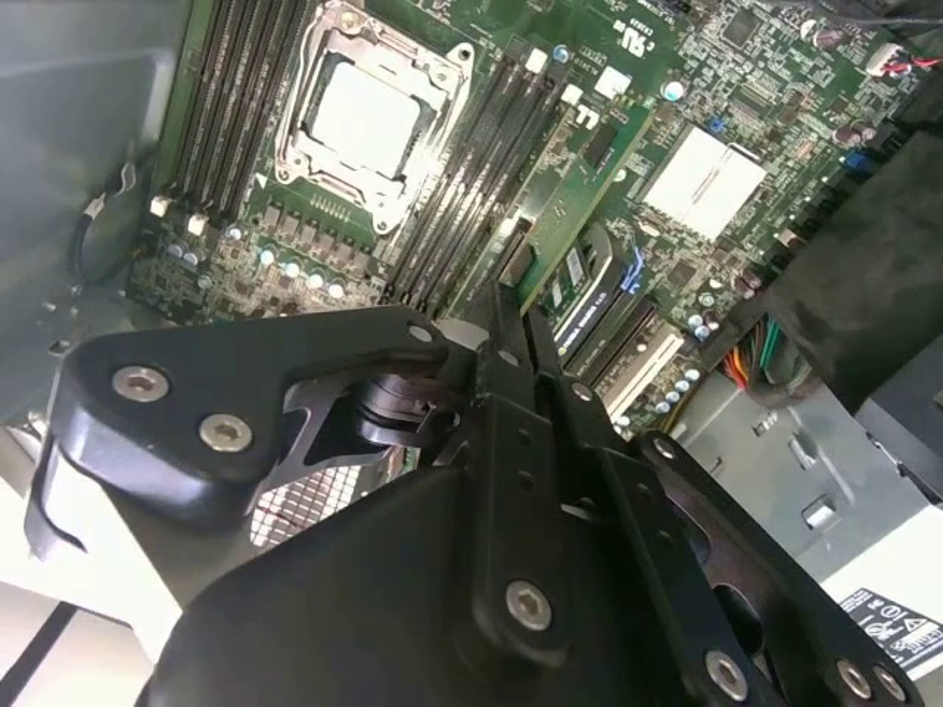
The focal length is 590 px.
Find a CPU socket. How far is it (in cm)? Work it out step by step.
Location: (374, 103)
Opposite edges: (342, 197), (397, 32)
Span in the image = sqrt((397 - 342)^2 + (197 - 32)^2) = 174 px
Actual span: about 8.2 cm
Distance = focal length * actual span / span in the image = 590 * 8.2 / 174 = 27.8 cm
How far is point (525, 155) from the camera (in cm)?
28.7
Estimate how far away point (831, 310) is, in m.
0.246
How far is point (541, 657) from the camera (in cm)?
6.1
